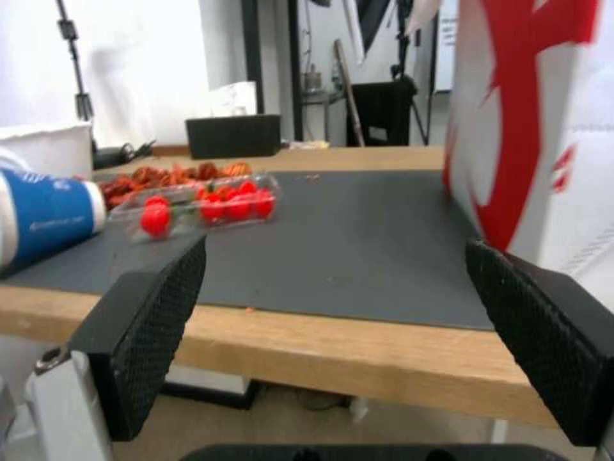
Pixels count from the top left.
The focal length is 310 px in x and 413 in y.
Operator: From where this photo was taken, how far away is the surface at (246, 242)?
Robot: about 34.8 cm
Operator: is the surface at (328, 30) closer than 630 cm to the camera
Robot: yep
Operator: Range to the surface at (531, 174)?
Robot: about 21.1 cm
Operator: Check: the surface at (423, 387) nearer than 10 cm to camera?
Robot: nope
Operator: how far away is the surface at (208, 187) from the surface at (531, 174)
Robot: about 35.0 cm
